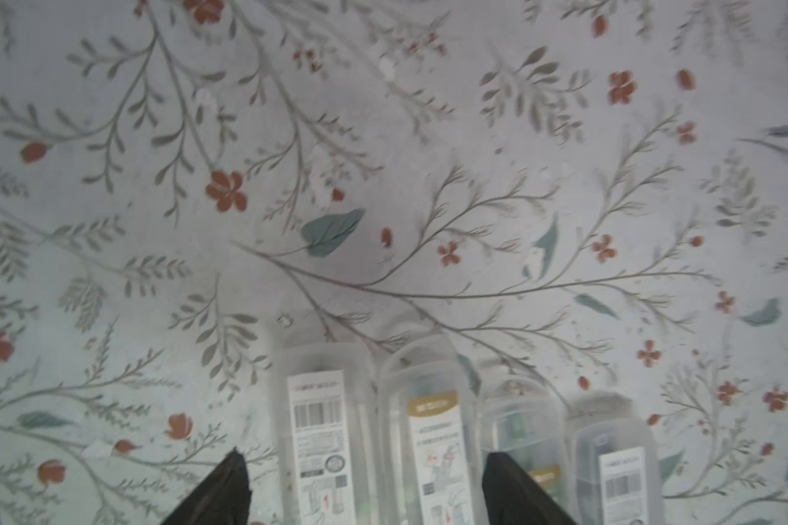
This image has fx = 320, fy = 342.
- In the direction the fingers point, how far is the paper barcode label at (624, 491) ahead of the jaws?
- 1.5 inches.
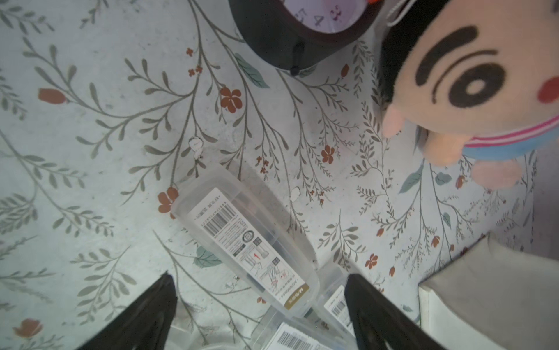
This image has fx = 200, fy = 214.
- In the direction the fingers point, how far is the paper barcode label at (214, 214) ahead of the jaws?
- 1.6 inches.
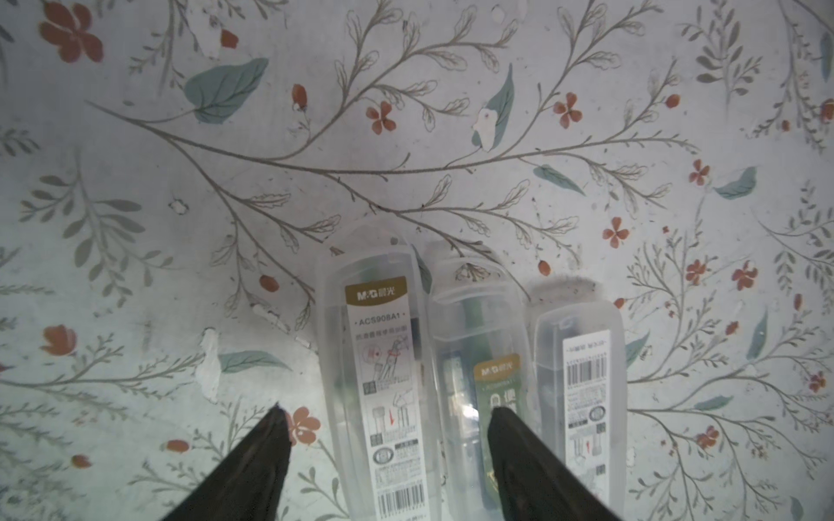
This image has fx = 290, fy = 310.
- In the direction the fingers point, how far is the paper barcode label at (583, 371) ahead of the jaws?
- 1.4 inches.
